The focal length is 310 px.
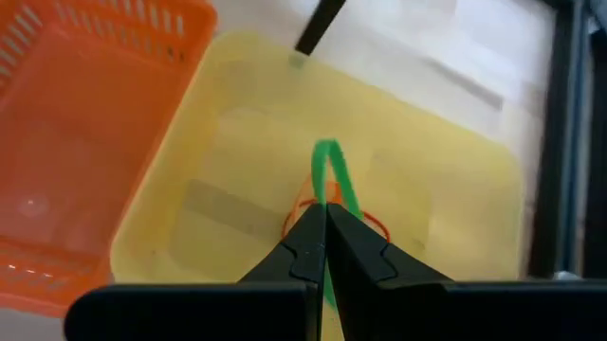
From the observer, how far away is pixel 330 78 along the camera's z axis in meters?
0.235

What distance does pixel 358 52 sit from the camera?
247mm

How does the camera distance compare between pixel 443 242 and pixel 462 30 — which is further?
pixel 462 30

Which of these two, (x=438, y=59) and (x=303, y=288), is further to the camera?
(x=438, y=59)

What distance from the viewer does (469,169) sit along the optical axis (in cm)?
24.9

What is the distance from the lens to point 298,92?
226mm

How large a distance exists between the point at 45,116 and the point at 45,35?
0.052 m

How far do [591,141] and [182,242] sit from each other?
13.55 inches

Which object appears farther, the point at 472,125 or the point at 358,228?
the point at 472,125

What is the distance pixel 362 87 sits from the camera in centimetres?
24.1

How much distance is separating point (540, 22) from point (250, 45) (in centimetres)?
30.0

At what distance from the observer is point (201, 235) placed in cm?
18.7

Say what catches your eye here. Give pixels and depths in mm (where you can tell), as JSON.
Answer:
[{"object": "green rubber band", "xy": [338, 169]}, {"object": "yellow tray", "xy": [237, 170], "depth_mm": 201}]

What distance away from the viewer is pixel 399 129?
0.241 m

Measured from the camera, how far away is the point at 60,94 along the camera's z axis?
0.182 meters

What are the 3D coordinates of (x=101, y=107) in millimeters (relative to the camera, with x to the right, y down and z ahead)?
(-121, -37, 186)

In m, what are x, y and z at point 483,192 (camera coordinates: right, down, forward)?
(0.145, 0.019, 0.247)

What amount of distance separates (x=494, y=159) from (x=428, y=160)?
2.60 inches
